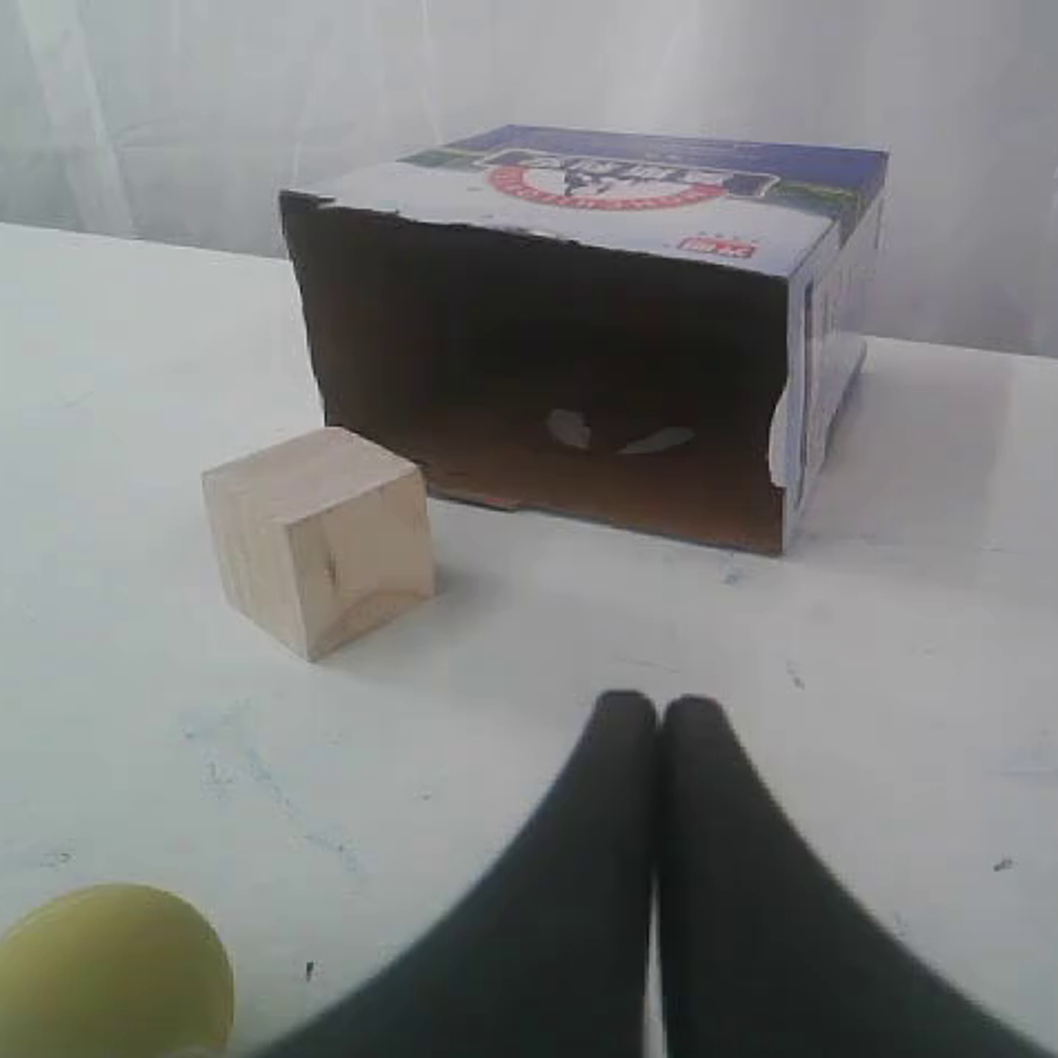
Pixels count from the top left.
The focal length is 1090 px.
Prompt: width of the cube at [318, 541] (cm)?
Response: In reality, the cube at [318, 541] is 9.0 cm wide.

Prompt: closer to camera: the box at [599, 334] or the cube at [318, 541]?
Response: Checking the box at [599, 334] against the cube at [318, 541], the one with less depth is the cube.

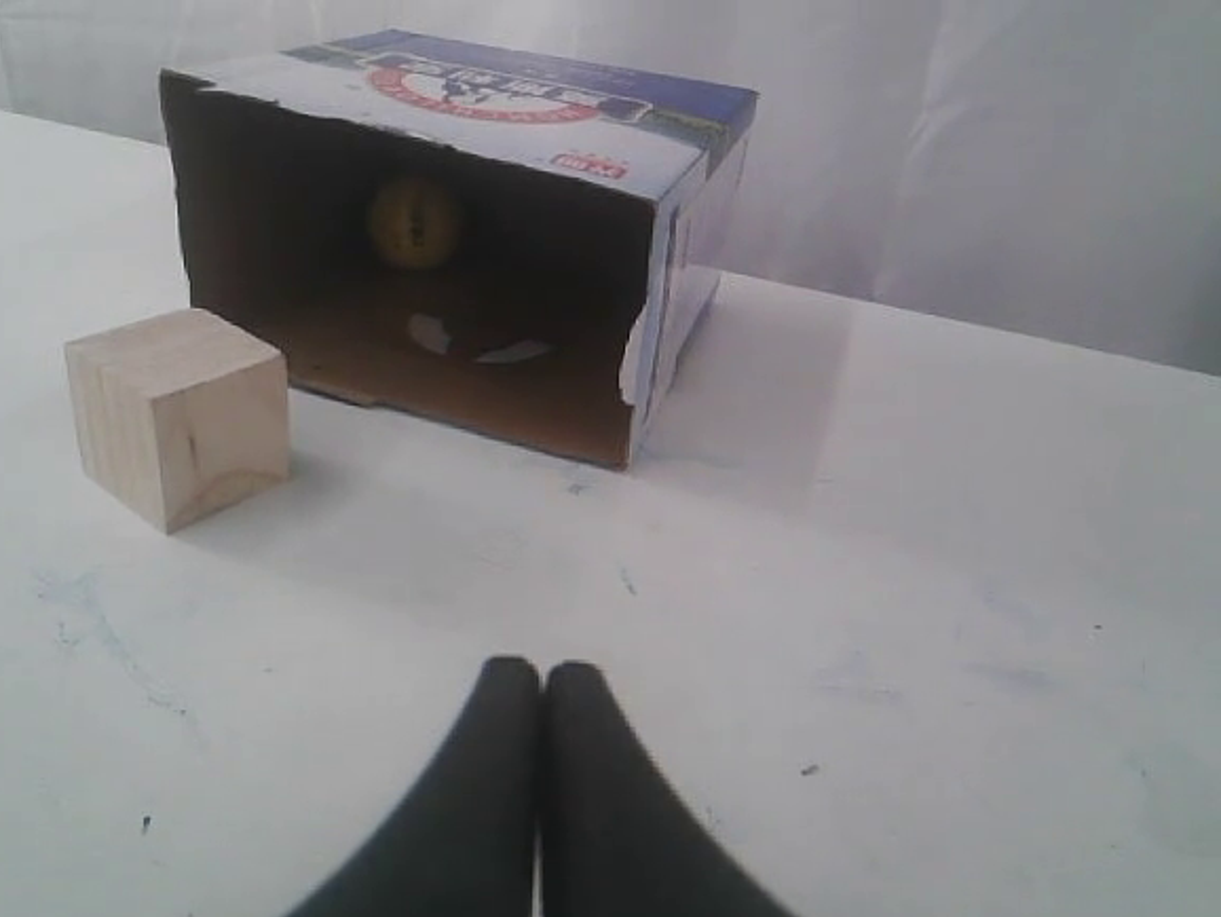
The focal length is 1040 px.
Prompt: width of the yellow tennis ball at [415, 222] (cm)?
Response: In reality, the yellow tennis ball at [415, 222] is 5.5 cm wide.

